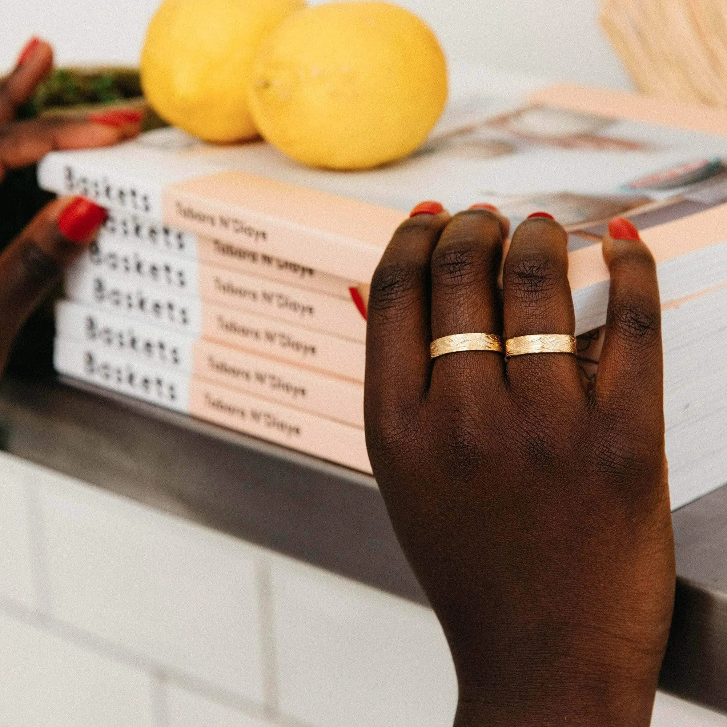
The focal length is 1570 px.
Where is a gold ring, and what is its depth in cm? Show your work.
Pixel: (465, 344)
Edges: (429, 346), (501, 340)
Apparent span = √((501 - 429)² + (346 - 340)²) = 72 px
Actual span ≈ 2.0 cm
Depth = focal length × actual span / apparent span = 1570 × 2.0 / 72 = 43.6 cm
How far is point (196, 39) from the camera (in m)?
0.55
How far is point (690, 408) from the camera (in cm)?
46.7
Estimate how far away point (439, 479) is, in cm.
43.3
